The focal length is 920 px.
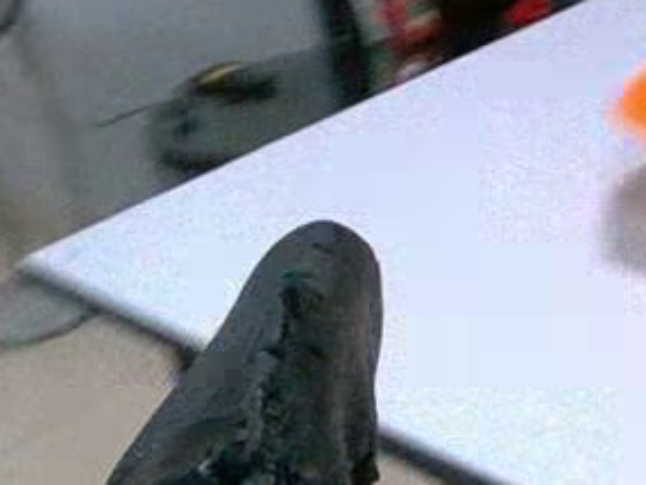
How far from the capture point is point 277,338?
0.07 metres

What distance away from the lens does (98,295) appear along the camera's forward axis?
0.54 m

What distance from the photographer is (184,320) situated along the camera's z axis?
1.618 feet

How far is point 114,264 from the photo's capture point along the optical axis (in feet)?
1.93

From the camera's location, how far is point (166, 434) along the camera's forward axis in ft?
0.22

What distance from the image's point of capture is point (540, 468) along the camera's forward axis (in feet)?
1.08

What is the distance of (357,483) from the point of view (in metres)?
0.08
